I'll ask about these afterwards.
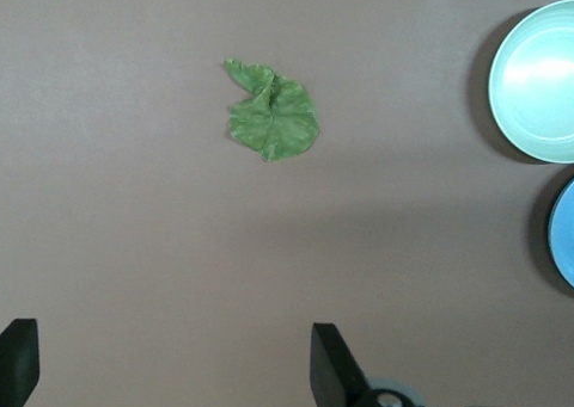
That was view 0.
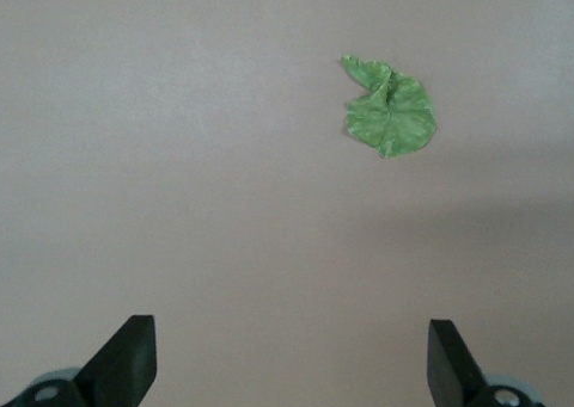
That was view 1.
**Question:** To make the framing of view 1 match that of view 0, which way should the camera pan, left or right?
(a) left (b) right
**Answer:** b

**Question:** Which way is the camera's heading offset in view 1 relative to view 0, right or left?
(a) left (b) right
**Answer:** a

